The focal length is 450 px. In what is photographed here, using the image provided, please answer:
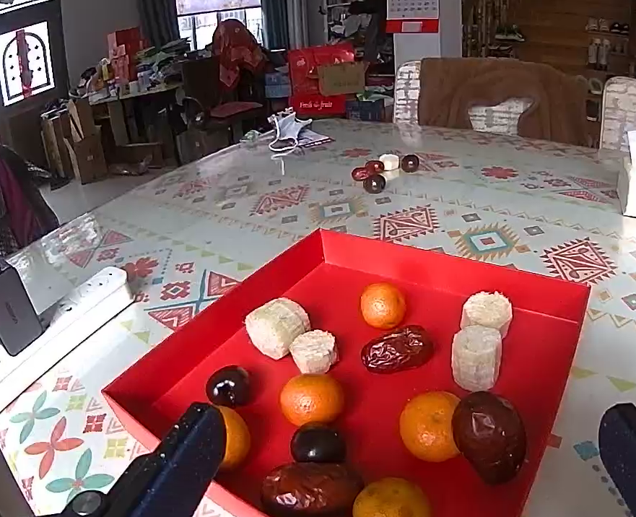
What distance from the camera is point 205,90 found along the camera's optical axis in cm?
341.6

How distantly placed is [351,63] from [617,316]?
9.043 ft

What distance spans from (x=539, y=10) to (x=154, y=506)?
14.716 ft

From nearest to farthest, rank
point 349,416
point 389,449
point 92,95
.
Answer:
point 389,449
point 349,416
point 92,95

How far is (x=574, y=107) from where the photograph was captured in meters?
0.833

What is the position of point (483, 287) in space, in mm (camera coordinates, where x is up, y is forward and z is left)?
(-22, 313, -122)

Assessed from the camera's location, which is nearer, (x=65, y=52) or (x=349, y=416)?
(x=349, y=416)

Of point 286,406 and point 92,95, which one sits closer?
point 286,406

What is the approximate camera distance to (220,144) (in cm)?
353.8

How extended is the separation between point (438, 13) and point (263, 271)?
8.413 feet

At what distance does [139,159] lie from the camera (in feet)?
12.747

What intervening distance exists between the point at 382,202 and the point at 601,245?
0.256 meters

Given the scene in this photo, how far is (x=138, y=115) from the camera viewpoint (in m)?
3.970

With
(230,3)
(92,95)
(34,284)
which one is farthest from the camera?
(230,3)

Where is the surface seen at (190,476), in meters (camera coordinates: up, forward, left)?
(-0.047, 0.089, 0.031)

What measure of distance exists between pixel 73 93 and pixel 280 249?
5110 millimetres

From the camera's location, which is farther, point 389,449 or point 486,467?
point 389,449

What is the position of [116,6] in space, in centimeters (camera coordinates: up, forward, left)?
(299.0, 436.9, 260.7)

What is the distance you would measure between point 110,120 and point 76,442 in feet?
14.575

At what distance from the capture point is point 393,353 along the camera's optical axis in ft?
0.856

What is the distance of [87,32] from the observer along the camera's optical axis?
13.876ft

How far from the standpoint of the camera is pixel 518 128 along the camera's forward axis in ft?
2.931

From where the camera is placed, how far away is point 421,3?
2.331 meters
